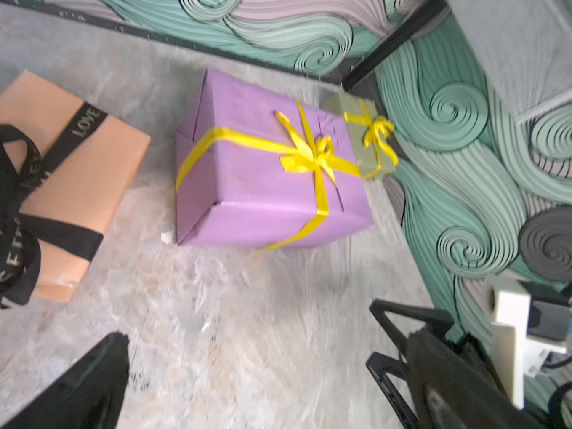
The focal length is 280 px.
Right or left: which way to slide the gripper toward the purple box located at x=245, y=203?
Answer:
left
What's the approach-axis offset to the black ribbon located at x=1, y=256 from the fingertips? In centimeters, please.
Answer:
9.5 centimeters
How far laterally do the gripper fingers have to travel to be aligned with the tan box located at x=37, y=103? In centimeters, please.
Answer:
left by 22.4 centimeters
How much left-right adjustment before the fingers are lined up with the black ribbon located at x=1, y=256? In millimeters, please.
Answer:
left by 189 millimeters
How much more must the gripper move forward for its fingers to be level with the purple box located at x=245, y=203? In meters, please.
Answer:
0.184 meters
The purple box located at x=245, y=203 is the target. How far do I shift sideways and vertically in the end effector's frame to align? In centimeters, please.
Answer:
left by 2.1 centimeters, down by 5.9 centimeters
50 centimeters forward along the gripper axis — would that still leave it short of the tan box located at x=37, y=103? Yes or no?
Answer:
no
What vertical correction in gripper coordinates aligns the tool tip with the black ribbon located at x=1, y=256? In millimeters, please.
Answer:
down by 47 millimeters
